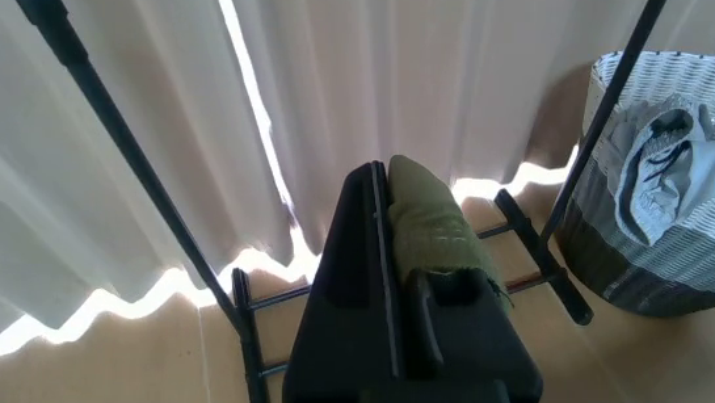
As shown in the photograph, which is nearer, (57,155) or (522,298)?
(57,155)

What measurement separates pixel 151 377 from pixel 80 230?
0.358 m

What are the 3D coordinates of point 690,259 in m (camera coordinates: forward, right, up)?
(0.726, 0.569, -0.099)

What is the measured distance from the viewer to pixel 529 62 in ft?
2.691

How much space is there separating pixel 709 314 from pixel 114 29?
1269mm

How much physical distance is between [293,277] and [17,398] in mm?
644

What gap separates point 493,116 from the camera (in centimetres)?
91.3

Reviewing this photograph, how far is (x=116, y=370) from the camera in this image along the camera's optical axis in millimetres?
936

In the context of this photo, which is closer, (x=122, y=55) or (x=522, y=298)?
(x=122, y=55)

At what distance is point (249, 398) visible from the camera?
854 millimetres

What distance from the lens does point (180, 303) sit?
1.025 meters

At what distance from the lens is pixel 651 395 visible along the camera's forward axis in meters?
0.855

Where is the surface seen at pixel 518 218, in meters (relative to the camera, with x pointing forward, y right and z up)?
(1.096, 0.414, -0.043)

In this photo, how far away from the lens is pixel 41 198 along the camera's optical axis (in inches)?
28.21

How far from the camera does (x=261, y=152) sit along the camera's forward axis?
76.3 centimetres

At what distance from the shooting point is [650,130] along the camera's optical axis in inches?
24.84

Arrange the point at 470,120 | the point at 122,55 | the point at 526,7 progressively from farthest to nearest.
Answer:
the point at 470,120, the point at 526,7, the point at 122,55

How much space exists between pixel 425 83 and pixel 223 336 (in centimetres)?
70.3

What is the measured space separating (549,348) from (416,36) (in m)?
0.704

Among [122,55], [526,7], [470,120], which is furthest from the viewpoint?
[470,120]

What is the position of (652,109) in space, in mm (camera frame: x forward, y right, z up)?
(642, 448, 140)

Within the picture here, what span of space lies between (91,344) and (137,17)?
0.784m

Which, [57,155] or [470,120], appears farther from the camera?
[470,120]
